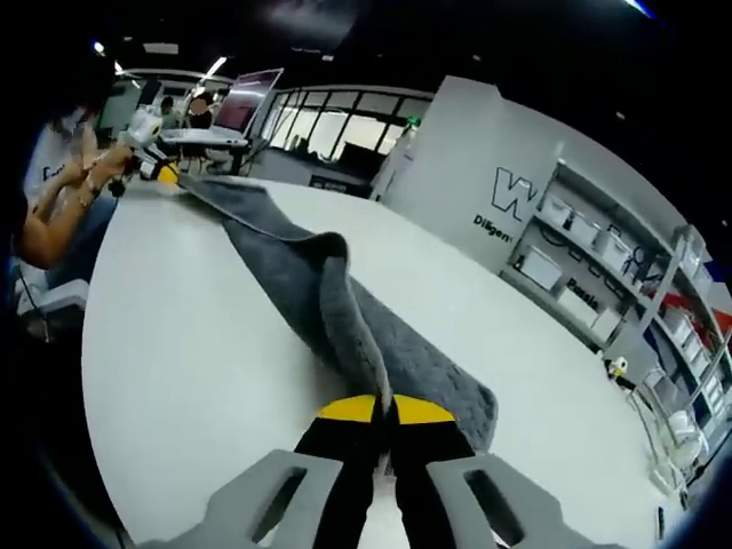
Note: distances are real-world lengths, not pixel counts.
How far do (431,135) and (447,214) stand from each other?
103.2cm

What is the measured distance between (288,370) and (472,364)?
0.245 meters

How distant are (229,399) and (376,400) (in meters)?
0.117

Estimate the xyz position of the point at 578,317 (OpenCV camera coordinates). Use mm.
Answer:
(1829, 306, 1644)

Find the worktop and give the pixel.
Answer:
(172, 343)

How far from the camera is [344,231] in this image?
573 millimetres

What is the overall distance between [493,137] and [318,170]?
6.655 feet

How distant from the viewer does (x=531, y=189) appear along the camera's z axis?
211.5cm

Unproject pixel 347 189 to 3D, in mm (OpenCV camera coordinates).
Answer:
(-362, -1102, 2655)

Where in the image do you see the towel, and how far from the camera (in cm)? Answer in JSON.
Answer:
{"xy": [286, 269], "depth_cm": 30.2}

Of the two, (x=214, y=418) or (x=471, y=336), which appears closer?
(x=214, y=418)

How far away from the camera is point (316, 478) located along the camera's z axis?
5.2 cm

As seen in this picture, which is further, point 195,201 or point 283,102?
point 283,102

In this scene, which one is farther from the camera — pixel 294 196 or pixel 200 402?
pixel 294 196

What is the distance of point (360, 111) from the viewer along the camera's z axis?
374.3 cm

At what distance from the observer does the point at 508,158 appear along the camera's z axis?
218.7 centimetres

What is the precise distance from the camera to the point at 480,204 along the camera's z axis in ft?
8.100

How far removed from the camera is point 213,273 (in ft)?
0.788

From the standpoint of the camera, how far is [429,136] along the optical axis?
253.6 centimetres
